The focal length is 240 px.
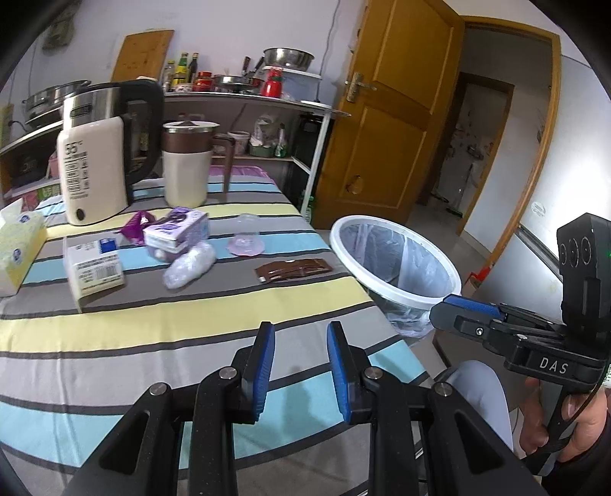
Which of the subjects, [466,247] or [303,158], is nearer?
[303,158]

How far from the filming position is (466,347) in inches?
32.71

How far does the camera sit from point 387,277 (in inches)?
20.07

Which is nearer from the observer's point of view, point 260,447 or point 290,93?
point 260,447

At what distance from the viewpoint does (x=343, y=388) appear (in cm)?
7.4

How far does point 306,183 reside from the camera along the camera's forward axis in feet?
4.034

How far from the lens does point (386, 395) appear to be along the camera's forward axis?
65mm

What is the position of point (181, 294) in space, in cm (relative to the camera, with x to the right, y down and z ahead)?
(-12.0, 2.7, 20.9)

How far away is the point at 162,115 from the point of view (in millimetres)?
255

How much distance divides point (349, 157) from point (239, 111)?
0.703 metres

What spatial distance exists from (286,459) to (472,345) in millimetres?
1106

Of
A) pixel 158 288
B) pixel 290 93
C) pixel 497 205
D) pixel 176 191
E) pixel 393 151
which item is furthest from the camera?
pixel 497 205

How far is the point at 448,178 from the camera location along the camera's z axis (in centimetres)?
275.1

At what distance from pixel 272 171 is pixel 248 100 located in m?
0.624

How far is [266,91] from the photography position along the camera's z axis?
0.789 meters

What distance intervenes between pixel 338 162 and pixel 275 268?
1141 millimetres

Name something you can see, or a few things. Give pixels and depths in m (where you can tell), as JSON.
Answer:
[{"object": "striped table", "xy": [160, 317], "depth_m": 0.182}, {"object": "purple carton", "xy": [176, 233], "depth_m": 0.223}, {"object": "pink lid", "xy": [246, 244], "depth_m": 0.294}, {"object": "white box", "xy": [94, 271]}, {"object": "crumpled clear plastic bag", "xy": [189, 265]}]

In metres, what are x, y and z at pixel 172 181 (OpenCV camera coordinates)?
(-0.200, -0.131, 0.304)
